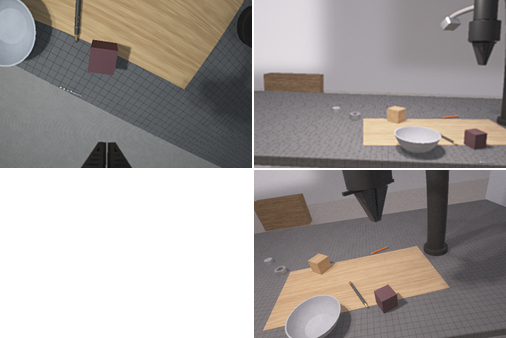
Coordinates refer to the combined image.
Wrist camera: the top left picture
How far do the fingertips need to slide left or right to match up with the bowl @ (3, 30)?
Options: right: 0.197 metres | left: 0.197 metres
left: 0.197 metres
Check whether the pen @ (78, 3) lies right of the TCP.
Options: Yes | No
No
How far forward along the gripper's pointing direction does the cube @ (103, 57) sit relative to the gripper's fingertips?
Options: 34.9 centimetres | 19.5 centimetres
19.5 centimetres
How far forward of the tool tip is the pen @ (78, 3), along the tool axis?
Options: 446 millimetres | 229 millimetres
229 millimetres
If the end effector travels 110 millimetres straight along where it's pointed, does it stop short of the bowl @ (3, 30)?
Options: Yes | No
Yes
